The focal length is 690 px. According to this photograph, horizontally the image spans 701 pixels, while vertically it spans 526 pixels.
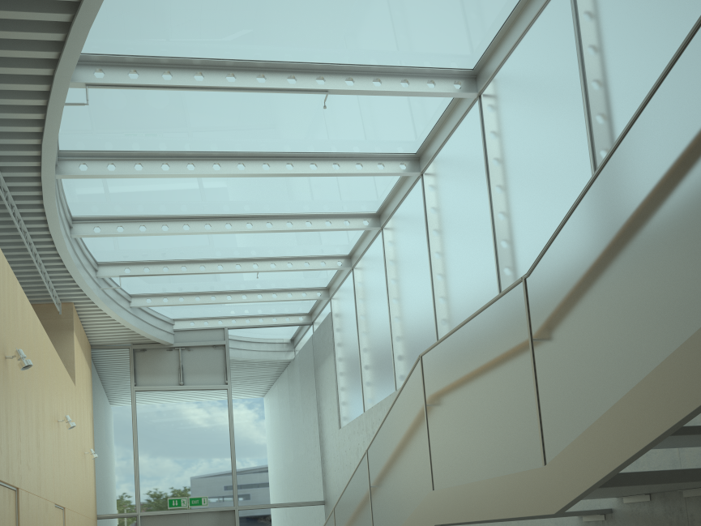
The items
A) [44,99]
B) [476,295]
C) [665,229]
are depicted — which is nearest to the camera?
[665,229]

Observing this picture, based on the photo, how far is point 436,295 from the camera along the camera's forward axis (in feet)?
29.4

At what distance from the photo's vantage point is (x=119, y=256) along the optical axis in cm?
1138

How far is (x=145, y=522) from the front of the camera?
520 inches

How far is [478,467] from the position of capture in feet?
13.3

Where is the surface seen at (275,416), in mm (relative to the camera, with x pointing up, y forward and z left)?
(-3253, 14727, 1646)

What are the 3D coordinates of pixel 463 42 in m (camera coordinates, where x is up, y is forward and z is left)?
(2.08, 7.66, -1.11)

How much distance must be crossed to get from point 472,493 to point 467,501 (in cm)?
9

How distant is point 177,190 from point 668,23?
20.4ft

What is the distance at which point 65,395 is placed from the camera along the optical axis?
9725 mm

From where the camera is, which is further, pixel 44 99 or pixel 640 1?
pixel 44 99

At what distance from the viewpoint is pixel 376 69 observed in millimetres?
7820

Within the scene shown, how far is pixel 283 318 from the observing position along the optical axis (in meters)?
15.6

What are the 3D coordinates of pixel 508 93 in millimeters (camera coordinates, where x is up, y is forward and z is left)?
(1587, 7502, -1555)

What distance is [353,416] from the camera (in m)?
12.4

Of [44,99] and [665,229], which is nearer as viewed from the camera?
[665,229]

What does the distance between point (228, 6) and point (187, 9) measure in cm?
34

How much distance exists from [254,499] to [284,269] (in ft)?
16.7

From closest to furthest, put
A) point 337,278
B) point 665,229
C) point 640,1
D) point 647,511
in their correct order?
point 665,229
point 647,511
point 640,1
point 337,278

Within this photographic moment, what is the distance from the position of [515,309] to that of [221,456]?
11.5m

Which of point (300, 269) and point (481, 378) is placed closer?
point (481, 378)

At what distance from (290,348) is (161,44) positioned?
923cm

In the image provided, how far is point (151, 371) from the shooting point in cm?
1447
